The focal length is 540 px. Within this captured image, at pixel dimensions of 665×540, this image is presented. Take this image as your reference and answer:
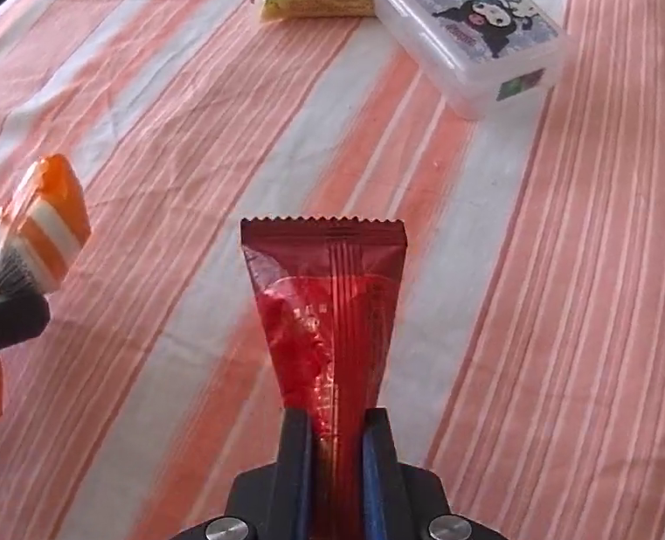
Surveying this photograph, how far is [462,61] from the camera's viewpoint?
202 mm

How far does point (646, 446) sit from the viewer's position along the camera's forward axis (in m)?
0.14

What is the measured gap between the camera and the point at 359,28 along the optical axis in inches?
10.62

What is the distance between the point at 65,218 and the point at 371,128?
0.13 m

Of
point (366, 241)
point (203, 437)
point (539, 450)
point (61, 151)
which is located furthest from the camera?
point (61, 151)

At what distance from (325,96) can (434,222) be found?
3.45 inches

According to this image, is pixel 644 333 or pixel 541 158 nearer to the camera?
pixel 644 333

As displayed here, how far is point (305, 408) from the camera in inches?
4.22

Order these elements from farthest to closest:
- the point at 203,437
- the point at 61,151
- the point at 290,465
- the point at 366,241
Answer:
the point at 61,151 → the point at 203,437 → the point at 366,241 → the point at 290,465

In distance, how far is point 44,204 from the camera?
158mm

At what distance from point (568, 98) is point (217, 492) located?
0.22m

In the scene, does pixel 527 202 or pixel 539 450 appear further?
pixel 527 202

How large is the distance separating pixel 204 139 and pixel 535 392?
18.0cm

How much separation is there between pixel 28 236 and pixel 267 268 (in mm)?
88

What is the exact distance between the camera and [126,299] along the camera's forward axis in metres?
0.21

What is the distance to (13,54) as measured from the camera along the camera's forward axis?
0.34 m

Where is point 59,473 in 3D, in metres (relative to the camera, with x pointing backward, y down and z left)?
(-0.174, 0.075, 0.102)

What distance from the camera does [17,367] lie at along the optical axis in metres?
0.20

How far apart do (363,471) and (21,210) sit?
137 mm

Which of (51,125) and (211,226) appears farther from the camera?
(51,125)

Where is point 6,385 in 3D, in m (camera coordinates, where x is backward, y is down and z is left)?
(-0.196, 0.048, 0.139)

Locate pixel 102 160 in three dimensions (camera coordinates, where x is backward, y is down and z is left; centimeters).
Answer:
(-25.0, -5.6, 11.5)

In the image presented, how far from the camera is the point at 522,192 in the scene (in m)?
0.20
